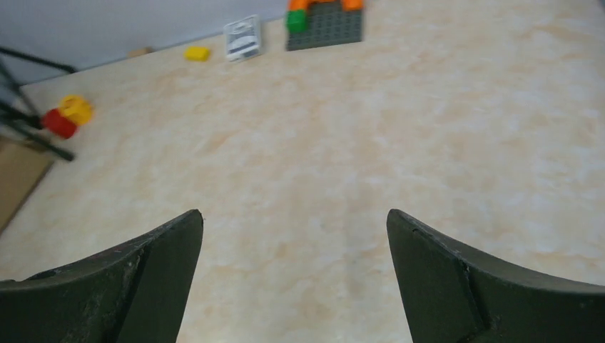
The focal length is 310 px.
Is point (45, 296) less than 20mm out from the lens? -> no
How far off is point (45, 296) from point (416, 166)? -> approximately 368mm
Can you tell me whether point (529, 168) or point (49, 192) is closer to the camera? -> point (529, 168)
